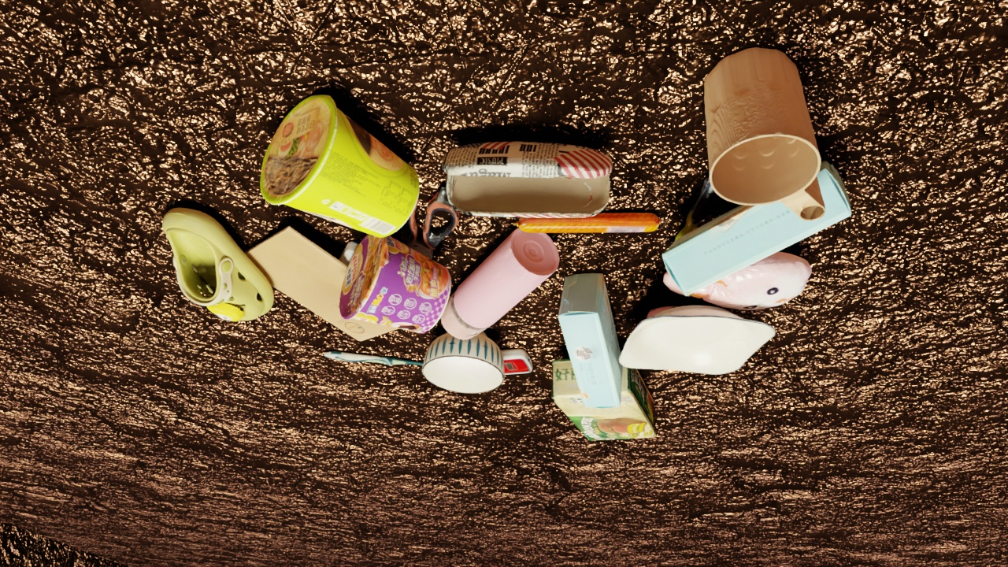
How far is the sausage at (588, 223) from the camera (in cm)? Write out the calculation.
Opposite edges: (518, 224), (659, 222)
True size ≈ 15.5 cm
Size in pixels = sqrt((659 - 518)^2 + (224 - 222)^2) = 141 px
Focal length ≈ 720 px
Distance from the camera = focal length * true size / size in pixels = 720 * 15.5 / 141 = 79.1 cm
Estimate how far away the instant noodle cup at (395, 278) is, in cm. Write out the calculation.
Opposite edges: (345, 274), (450, 293)
True size ≈ 12.3 cm
Size in pixels = sqrt((450 - 345)^2 + (293 - 274)^2) = 107 px
Distance from the camera = focal length * true size / size in pixels = 720 * 12.3 / 107 = 82.8 cm
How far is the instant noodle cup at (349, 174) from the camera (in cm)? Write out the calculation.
Opposite edges: (266, 150), (418, 197)
True size ≈ 15.4 cm
Size in pixels = sqrt((418 - 266)^2 + (197 - 150)^2) = 159 px
Distance from the camera = focal length * true size / size in pixels = 720 * 15.4 / 159 = 69.7 cm
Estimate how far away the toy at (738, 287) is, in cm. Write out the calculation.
Opposite edges: (672, 291), (810, 266)
True size ≈ 16.2 cm
Size in pixels = sqrt((810 - 672)^2 + (291 - 266)^2) = 140 px
Distance from the camera = focal length * true size / size in pixels = 720 * 16.2 / 140 = 83.3 cm
